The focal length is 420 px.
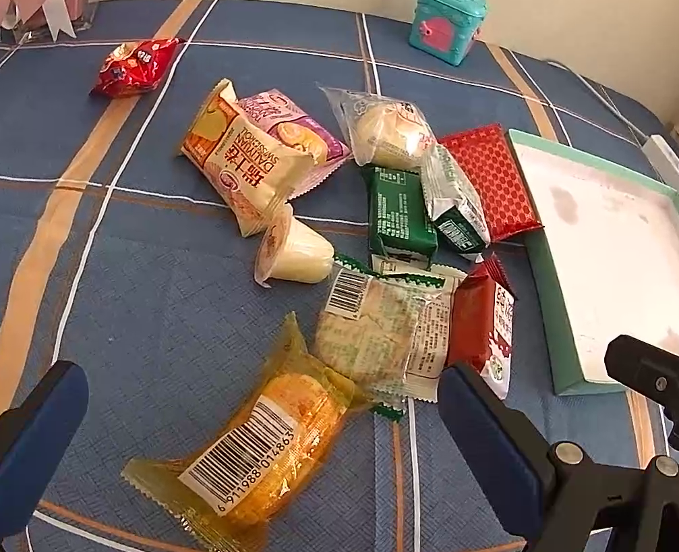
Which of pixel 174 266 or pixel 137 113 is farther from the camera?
pixel 137 113

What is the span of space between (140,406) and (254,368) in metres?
0.064

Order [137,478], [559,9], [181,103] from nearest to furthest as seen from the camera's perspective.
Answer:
[137,478] → [181,103] → [559,9]

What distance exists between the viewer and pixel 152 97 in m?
0.314

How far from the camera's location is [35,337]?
0.617 feet

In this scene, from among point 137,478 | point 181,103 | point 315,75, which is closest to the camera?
point 137,478

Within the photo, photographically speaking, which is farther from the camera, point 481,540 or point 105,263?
point 105,263

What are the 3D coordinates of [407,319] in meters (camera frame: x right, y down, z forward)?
(0.034, 0.022, 0.205)

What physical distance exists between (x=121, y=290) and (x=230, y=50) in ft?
0.946

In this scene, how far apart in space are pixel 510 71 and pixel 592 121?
134 millimetres

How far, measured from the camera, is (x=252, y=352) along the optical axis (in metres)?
0.218

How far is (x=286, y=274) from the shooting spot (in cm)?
22.8

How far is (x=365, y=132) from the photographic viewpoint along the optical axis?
275mm

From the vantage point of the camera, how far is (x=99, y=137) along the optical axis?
278mm

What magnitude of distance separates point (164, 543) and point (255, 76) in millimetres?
374

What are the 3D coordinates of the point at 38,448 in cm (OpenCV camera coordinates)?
(-6.1, 3.8, 6.4)

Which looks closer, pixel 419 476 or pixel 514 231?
pixel 419 476

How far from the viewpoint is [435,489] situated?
199 mm

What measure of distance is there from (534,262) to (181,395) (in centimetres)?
25.6

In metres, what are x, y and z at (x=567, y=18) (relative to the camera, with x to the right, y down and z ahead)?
(0.380, -0.379, 0.484)

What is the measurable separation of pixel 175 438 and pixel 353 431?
9.1 centimetres

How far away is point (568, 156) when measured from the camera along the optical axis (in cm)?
35.8

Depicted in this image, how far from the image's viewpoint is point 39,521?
139 mm
